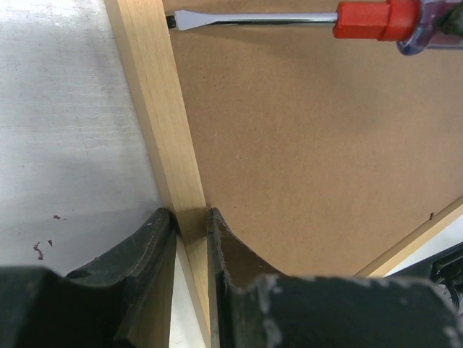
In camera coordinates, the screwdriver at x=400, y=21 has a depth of 96 mm.
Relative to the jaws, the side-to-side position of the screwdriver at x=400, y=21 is 67 mm to the right.
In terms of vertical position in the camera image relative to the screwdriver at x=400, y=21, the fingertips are further down.
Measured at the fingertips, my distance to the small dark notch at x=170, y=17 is 84 mm.
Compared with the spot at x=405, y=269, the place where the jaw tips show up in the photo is higher.
